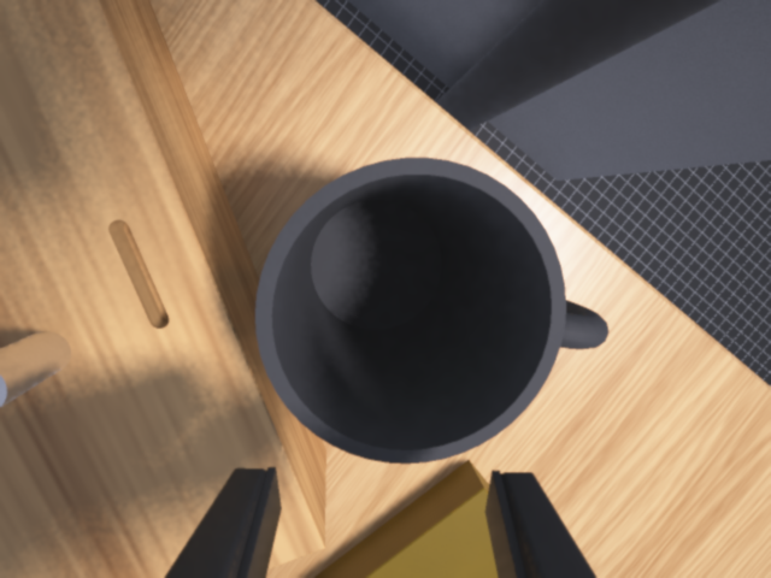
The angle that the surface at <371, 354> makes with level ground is 86°.
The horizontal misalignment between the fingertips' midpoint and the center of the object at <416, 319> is 2.9 cm.
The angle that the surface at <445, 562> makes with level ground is 0°.
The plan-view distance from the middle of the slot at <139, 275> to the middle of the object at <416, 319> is 7.5 cm.
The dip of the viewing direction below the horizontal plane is 78°.
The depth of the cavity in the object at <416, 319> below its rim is 9.6 cm.
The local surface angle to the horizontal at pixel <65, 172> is 0°.
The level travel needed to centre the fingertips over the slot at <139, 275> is 7.2 cm.
